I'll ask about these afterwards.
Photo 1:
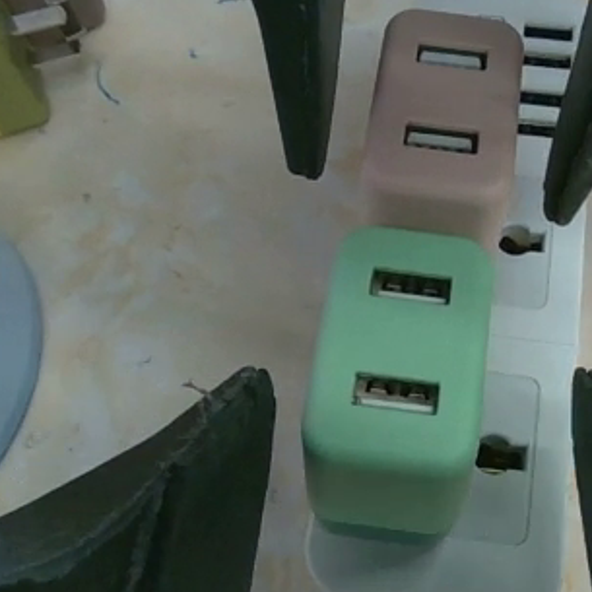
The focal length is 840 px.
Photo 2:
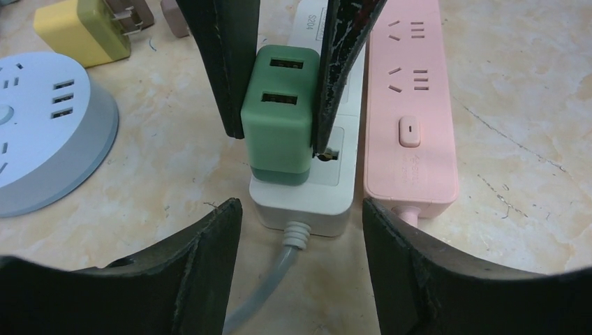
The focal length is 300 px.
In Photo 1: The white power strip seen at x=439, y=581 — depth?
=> It's about 15.3 centimetres away.
